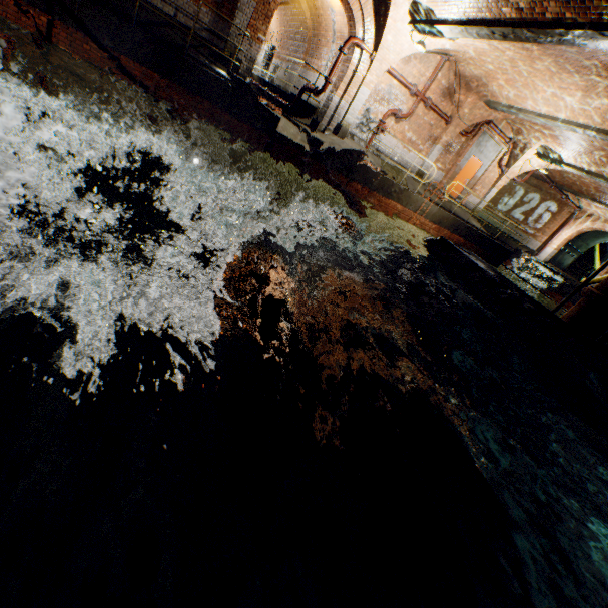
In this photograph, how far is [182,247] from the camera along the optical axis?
10.6 meters

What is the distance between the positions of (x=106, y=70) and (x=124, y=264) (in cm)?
498

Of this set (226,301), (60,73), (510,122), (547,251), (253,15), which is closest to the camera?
(226,301)

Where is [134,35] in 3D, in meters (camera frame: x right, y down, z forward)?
(-4.21, -6.68, 7.85)

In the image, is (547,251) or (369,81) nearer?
(369,81)

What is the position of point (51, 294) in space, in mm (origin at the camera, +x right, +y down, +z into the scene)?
(-915, -33, 1157)

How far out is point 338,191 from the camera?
12.6 m

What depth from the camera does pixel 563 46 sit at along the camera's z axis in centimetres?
707

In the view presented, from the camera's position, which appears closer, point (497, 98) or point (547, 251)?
point (497, 98)

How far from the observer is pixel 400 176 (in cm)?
1418

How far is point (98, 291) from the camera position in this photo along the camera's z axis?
131cm

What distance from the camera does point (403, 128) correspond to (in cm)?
1418

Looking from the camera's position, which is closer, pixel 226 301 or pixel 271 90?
pixel 226 301

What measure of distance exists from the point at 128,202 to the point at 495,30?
36.9 feet

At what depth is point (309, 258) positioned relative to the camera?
1.58m

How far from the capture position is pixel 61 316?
1072 millimetres

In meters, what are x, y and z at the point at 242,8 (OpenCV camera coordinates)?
(-1.88, -9.12, 9.74)

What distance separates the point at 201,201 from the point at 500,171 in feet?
53.0

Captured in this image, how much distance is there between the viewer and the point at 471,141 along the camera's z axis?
51.2ft

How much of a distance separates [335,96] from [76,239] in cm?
1049

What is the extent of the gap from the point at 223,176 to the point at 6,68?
5.62 metres

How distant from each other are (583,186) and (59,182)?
24.2m

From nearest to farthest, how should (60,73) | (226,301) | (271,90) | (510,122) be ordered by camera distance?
(226,301), (60,73), (510,122), (271,90)
